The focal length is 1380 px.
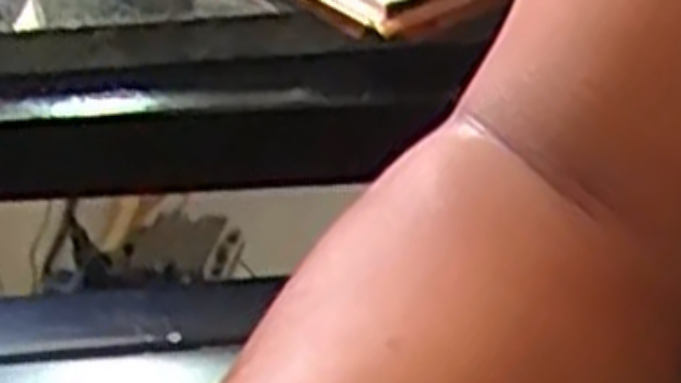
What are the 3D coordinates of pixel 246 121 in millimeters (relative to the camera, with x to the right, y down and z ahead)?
(-32, -24, 474)

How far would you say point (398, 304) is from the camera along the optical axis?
33.0 cm

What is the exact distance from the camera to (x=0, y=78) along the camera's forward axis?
1.569ft

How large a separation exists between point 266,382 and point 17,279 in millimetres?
1057

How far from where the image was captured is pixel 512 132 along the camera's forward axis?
355 mm

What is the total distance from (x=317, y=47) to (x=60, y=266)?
93.8 centimetres

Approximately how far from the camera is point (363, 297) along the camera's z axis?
33.5 centimetres

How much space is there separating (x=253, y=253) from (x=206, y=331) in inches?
36.21

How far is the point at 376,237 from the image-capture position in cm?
35.2

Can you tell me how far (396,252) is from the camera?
343mm

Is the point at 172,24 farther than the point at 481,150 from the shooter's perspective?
Yes

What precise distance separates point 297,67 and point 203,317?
3.75 inches

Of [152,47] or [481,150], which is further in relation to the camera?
[152,47]

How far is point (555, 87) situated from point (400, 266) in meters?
0.06

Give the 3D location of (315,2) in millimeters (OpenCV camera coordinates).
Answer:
(-8, -63, 461)

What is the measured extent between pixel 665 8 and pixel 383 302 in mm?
95

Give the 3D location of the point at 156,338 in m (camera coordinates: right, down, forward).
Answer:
(-0.059, 0.047, 0.437)

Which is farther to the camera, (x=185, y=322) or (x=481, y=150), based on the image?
(x=185, y=322)

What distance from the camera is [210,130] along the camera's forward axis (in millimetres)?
473

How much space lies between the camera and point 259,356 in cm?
33.6

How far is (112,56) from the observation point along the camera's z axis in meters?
0.48
